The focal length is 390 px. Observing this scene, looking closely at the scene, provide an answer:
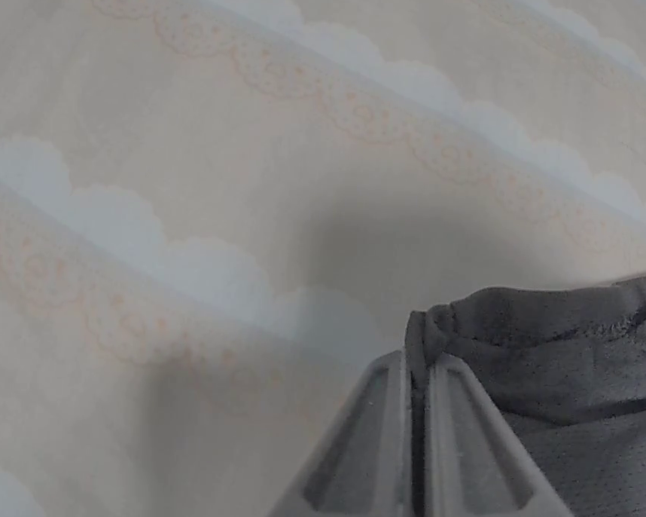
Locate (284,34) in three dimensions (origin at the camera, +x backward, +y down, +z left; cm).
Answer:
(-10.9, -6.8, 1.4)

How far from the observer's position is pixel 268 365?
0.096 m

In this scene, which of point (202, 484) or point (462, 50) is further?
point (462, 50)

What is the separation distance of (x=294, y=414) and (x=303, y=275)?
34 millimetres

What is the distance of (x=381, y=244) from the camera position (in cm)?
10.4

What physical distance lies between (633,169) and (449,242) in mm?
91

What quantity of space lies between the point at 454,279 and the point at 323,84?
0.224 feet

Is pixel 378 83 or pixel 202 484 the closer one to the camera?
pixel 202 484

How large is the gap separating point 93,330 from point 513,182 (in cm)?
12.4

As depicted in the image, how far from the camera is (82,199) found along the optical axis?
0.096m

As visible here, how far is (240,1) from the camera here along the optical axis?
0.108 metres

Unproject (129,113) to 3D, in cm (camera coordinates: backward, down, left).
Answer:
(-10.0, -3.6, 5.5)

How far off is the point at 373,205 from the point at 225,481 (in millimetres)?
78

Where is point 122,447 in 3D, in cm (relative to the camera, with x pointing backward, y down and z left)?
(-8.9, 4.5, 4.8)

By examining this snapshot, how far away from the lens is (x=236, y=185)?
10.1 cm

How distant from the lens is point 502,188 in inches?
4.38

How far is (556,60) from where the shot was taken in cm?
12.2

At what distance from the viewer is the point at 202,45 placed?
0.345 ft

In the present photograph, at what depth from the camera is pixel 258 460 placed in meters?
0.093

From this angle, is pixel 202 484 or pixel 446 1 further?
pixel 446 1

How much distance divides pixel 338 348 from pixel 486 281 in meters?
0.045
